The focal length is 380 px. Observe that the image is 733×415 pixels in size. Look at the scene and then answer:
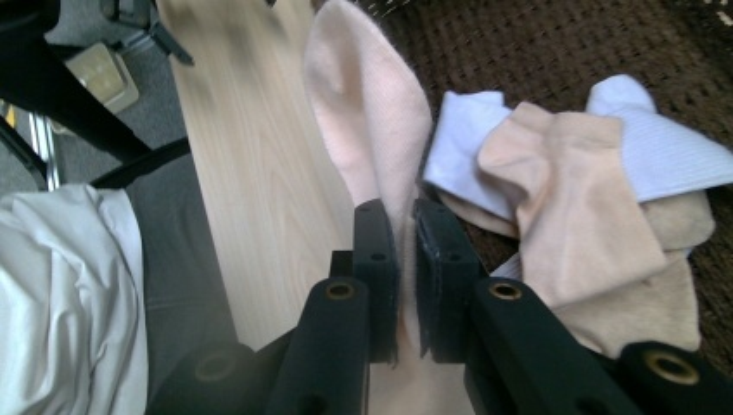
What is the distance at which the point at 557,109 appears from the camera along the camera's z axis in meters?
0.28

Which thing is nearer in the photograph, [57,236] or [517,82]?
[517,82]

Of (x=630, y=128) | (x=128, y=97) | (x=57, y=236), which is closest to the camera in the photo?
(x=630, y=128)

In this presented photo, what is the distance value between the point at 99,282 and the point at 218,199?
0.15m

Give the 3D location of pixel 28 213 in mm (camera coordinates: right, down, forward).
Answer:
(-344, 7, 380)

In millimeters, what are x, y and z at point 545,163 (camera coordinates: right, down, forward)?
(117, -28, 244)

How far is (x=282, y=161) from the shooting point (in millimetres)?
331

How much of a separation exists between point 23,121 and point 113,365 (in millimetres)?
1560

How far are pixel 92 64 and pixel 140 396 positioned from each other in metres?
1.35

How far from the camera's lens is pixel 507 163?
0.25 m

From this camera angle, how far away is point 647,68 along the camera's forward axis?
27.5cm

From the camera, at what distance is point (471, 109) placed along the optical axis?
279 millimetres

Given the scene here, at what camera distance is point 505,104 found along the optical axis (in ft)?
0.96

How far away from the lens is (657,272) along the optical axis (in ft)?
0.69

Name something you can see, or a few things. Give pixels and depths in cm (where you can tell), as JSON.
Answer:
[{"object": "white sock", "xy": [464, 130], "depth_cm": 27.3}, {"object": "pale pink sock", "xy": [367, 121]}]

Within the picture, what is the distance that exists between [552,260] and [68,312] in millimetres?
384

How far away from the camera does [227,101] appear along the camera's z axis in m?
0.36

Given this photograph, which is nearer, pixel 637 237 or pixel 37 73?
pixel 637 237
